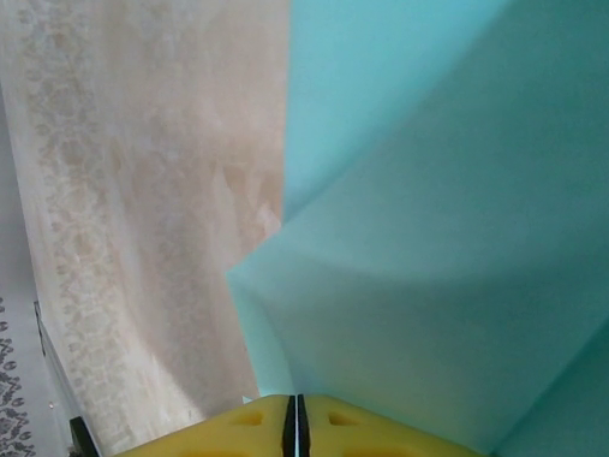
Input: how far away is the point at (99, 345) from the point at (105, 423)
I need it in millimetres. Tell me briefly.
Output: Best guess: 78 mm.
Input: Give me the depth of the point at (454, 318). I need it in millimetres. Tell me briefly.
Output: Around 69 mm.
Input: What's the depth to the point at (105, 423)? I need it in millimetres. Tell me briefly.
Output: About 331 mm from the camera.
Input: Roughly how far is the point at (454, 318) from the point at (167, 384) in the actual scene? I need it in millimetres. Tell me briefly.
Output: I'd say 152 mm.
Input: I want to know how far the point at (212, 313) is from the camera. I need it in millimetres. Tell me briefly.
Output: About 140 mm from the camera.
